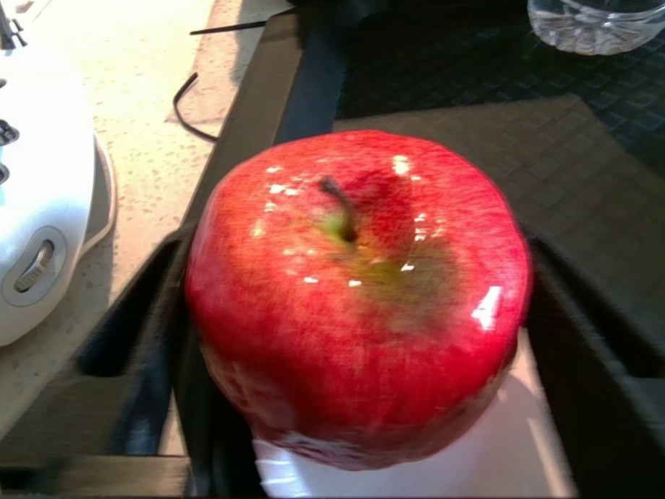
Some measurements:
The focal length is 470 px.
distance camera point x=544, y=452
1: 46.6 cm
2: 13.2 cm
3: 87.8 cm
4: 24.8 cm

2

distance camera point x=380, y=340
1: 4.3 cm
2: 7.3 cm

2

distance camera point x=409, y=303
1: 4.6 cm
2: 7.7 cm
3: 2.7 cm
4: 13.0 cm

2

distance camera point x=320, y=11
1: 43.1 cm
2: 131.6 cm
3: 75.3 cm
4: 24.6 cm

4

